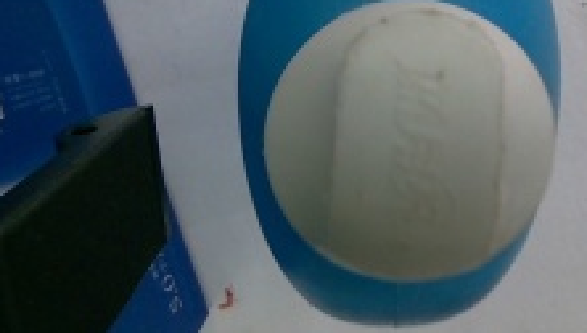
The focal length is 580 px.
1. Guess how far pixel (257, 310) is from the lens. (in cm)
28.9 cm
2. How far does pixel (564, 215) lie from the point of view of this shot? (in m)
0.254 m
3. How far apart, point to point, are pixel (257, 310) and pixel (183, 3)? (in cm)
14.7 cm
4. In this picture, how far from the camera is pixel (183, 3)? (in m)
0.250 m
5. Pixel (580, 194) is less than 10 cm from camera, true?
no
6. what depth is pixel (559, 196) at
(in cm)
25.2 cm
